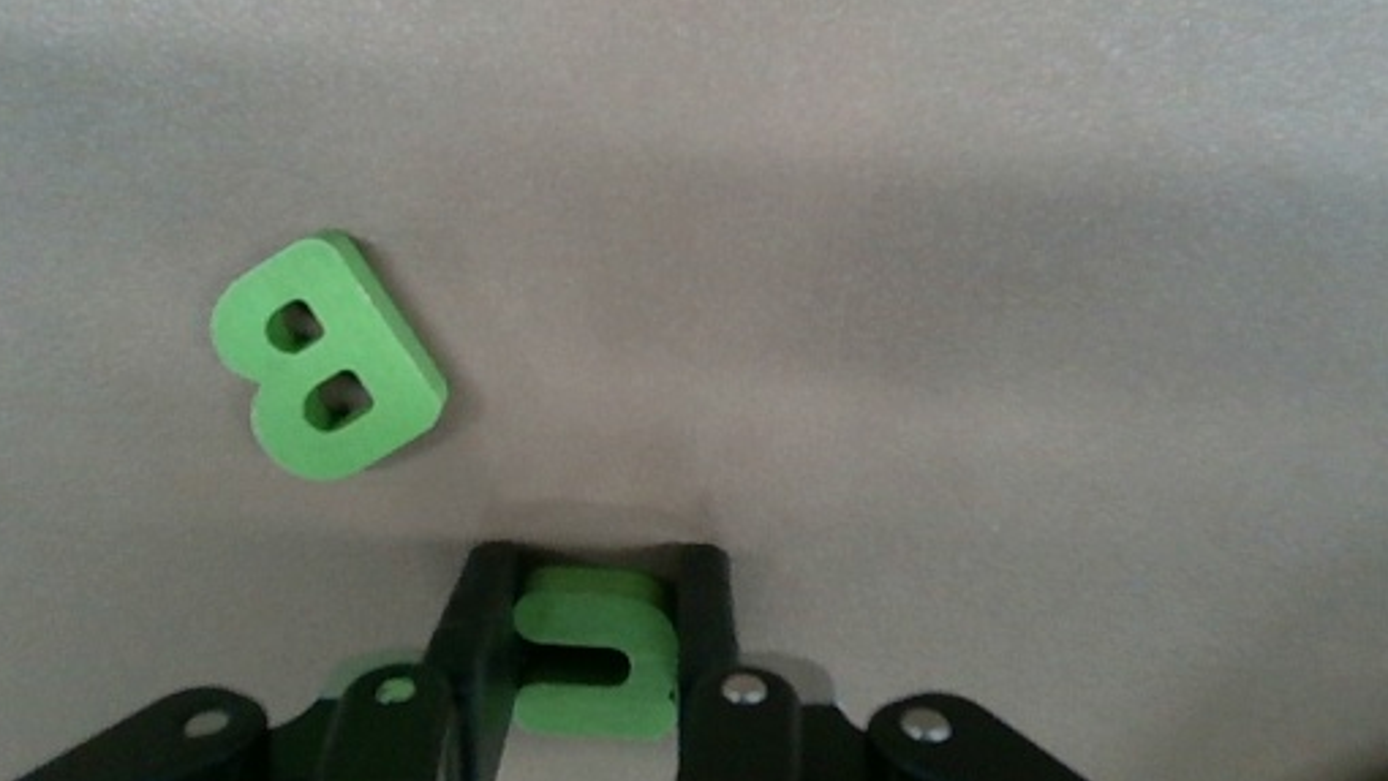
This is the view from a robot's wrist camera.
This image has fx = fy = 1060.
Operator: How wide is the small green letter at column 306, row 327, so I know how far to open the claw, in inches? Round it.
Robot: Close to 1 inch.
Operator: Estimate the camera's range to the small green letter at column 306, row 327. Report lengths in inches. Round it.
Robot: Estimated at 6 inches.
